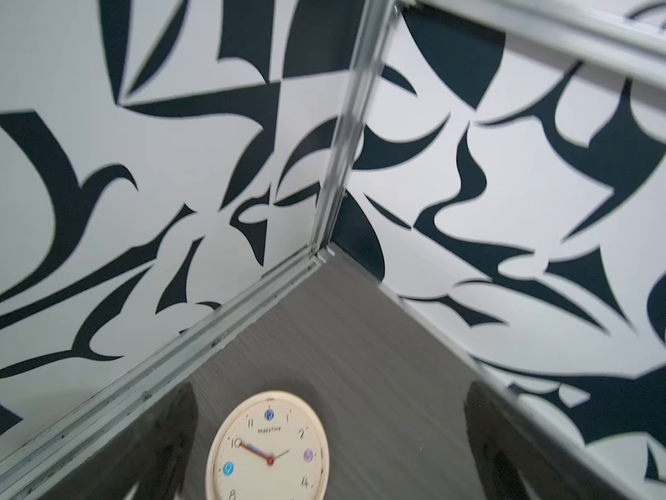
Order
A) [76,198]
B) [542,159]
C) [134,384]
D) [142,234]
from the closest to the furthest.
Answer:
[76,198]
[142,234]
[542,159]
[134,384]

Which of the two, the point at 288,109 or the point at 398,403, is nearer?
the point at 288,109

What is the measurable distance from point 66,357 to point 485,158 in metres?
0.532

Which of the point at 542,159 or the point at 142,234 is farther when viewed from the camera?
the point at 542,159

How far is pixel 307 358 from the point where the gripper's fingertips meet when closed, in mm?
327

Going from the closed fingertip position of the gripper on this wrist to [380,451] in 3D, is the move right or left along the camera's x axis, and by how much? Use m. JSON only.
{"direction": "right", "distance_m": 0.061}

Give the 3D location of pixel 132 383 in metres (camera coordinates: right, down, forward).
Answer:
(-0.270, 0.167, 0.371)

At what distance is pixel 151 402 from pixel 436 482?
0.366 m

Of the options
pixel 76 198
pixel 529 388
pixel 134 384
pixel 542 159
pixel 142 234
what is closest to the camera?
pixel 76 198

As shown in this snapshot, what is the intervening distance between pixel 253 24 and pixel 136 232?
0.225 m

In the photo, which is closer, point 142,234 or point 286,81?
point 142,234

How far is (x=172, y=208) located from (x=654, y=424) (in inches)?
26.10

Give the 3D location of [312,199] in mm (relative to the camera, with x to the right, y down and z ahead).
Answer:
(-38, -88, 512)

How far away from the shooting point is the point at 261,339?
409 mm

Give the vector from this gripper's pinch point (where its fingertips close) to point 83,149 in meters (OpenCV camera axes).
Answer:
(-0.192, -0.121, 0.113)

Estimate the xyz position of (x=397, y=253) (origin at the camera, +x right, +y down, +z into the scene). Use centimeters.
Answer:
(11.5, 0.4, 50.5)

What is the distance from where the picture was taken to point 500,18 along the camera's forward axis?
282 mm

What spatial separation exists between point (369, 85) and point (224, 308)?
1.282 ft

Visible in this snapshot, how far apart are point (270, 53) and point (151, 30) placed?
0.394 feet

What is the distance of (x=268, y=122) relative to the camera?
34.0 cm

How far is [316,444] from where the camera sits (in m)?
0.308

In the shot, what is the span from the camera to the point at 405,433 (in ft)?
1.232

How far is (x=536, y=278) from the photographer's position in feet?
1.287

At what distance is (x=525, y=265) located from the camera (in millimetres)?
393

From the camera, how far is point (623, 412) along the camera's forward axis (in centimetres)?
40.5

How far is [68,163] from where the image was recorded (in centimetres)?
20.7

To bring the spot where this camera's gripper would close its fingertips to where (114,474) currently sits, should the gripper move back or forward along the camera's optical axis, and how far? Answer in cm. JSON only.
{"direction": "back", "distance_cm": 3.6}
